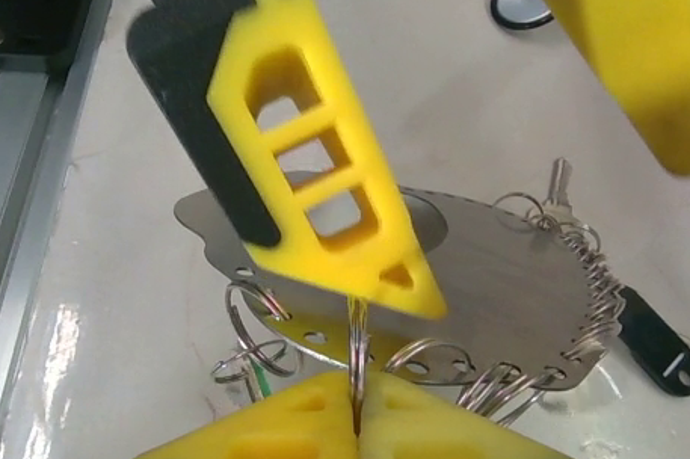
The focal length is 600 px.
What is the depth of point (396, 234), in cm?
9.5
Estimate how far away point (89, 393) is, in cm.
19.4
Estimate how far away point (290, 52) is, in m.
0.08
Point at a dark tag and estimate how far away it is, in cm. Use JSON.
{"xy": [659, 343], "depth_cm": 22.1}
